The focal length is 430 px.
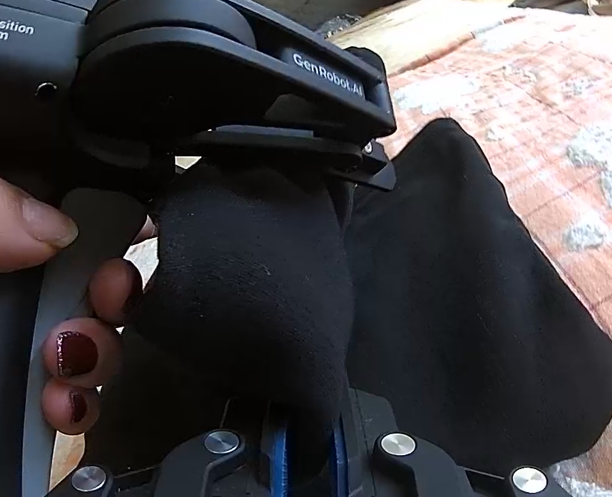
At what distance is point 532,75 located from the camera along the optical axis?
342 mm

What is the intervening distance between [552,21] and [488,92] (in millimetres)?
254

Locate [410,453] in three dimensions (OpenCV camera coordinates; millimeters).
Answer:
(20, 39, 73)

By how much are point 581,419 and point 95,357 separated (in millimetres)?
132

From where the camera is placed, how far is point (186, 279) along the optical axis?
0.080m

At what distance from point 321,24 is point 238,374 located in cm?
199.6

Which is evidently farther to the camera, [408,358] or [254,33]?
[408,358]

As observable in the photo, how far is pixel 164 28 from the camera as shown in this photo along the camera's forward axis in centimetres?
7.1

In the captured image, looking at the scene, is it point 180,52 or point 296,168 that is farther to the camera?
point 296,168

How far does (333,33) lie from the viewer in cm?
159.5

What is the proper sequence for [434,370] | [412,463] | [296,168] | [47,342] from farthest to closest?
[434,370], [296,168], [47,342], [412,463]

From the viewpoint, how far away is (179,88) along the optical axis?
82mm

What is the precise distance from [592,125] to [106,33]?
0.908 ft

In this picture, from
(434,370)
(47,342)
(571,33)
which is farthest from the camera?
(571,33)

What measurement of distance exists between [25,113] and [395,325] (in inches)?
5.51

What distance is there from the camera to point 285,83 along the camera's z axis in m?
0.088

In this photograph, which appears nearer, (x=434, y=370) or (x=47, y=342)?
(x=47, y=342)

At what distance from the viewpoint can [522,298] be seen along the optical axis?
13.4 cm

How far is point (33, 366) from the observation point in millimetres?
88

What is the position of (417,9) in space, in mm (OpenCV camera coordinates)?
(321, -692, 1073)

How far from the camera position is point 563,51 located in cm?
34.8

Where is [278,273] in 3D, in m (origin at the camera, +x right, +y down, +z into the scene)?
(-0.006, 0.005, 0.086)

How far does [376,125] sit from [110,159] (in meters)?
0.069
